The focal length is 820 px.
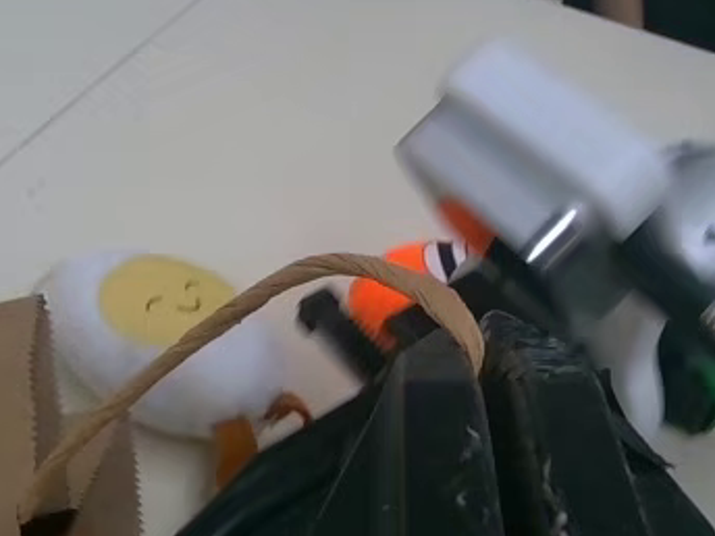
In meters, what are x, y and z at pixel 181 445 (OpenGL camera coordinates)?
(-0.058, -0.060, -0.280)

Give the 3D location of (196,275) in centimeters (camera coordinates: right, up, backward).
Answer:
(-5.7, -0.3, -30.2)

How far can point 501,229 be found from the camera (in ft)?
0.418

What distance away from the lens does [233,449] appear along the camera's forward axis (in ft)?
0.854

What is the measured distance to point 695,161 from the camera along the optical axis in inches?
9.12

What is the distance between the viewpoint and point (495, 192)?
0.420ft

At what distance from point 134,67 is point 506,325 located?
1.329ft

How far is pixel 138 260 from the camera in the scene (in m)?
0.302

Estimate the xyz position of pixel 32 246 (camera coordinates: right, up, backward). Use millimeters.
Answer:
(-129, 9, -339)

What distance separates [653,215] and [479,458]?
0.082m

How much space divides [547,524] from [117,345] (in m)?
0.233

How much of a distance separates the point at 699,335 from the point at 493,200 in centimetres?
7.4

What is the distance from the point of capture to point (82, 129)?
40.3 cm

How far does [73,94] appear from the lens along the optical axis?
1.391ft

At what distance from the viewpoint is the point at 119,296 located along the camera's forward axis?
0.935 feet

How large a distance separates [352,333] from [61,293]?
0.125 metres

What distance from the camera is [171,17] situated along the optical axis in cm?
50.3
